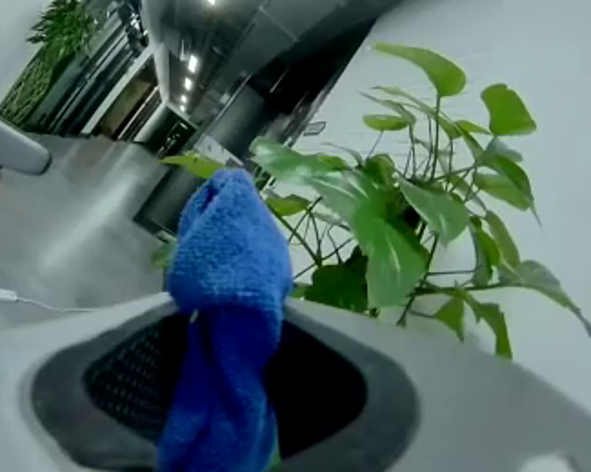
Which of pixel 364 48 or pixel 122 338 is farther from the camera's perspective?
pixel 364 48

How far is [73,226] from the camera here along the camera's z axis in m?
2.069

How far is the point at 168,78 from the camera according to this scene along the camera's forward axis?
13.271 feet

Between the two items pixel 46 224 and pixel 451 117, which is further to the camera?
pixel 46 224

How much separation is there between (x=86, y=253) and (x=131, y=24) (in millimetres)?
3862

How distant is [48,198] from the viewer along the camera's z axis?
6.547 ft

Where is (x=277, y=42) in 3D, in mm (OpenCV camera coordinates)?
(-140, -2457, 2960)

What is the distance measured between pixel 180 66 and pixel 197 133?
71.75 inches

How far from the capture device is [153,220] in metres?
3.484

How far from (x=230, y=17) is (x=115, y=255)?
3.718m

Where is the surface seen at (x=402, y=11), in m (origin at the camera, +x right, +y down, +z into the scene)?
(0.982, -1.730, 1.753)

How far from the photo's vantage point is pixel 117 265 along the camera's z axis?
2204mm

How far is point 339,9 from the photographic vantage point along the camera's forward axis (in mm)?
2214

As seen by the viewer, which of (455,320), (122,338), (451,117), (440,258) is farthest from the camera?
(451,117)

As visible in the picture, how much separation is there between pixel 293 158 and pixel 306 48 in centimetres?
354.4

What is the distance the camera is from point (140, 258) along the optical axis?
2724 millimetres

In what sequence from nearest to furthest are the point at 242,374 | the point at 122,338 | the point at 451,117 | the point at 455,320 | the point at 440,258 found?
the point at 122,338
the point at 242,374
the point at 455,320
the point at 440,258
the point at 451,117

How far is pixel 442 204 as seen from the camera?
0.327 metres

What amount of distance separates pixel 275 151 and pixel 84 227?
2.727 meters

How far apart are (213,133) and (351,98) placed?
238.6 cm

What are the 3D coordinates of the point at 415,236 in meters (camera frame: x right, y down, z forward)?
(0.145, 0.005, 0.337)

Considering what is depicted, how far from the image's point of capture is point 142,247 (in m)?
2.970
